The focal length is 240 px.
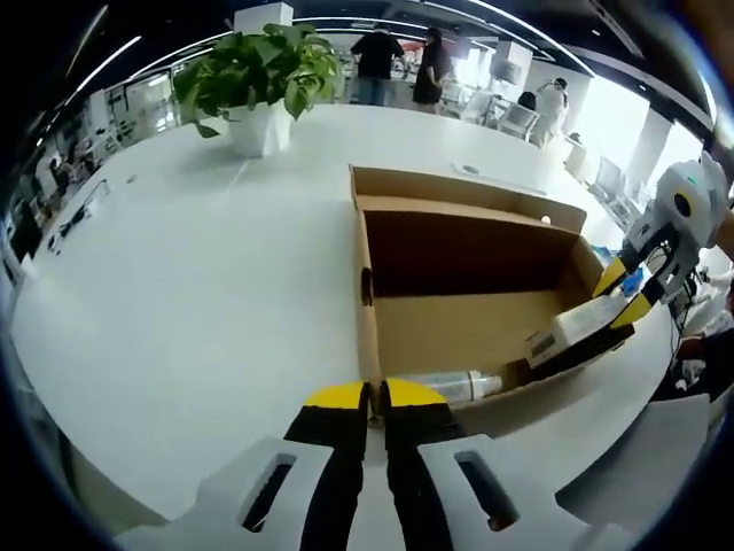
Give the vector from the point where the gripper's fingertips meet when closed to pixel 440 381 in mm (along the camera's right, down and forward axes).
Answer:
(52, 32, 44)

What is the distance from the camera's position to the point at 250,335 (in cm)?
20.3

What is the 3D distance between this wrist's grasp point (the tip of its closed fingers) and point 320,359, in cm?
9.2

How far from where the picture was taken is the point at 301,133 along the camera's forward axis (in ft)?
1.777

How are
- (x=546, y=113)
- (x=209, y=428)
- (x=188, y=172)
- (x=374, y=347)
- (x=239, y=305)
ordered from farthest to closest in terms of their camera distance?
1. (x=546, y=113)
2. (x=188, y=172)
3. (x=239, y=305)
4. (x=209, y=428)
5. (x=374, y=347)

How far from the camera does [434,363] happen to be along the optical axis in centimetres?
20.5

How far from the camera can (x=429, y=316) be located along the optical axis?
0.779 feet

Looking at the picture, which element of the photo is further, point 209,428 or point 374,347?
point 209,428

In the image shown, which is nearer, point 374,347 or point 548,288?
point 374,347

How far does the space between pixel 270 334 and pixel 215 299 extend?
0.082 meters

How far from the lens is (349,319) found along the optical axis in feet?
0.751

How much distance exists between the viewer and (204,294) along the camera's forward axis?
0.222 meters

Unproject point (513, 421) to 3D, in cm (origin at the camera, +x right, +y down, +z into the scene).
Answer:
(13.1, 14.2, 17.2)

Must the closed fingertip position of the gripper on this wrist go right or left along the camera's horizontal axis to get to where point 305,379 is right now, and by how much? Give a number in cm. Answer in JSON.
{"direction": "left", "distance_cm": 5.7}

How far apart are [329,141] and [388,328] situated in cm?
48.1

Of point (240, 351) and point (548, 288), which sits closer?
point (240, 351)

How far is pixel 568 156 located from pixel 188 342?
527.8cm

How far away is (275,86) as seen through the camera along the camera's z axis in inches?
12.42

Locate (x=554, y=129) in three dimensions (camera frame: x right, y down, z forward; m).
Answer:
(2.384, -1.926, 2.131)

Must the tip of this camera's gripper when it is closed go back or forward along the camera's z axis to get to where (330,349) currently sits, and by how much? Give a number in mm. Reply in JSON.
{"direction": "forward", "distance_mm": 83}

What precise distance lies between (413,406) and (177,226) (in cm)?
40.6

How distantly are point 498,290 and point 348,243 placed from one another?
19.4 cm

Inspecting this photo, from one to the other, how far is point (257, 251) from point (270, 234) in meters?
0.032

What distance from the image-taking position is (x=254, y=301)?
0.227m

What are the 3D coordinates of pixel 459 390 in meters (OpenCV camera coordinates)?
(0.064, 0.091, 0.164)

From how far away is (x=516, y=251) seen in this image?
24.4cm

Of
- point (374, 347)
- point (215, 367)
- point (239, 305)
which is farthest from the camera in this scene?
point (239, 305)
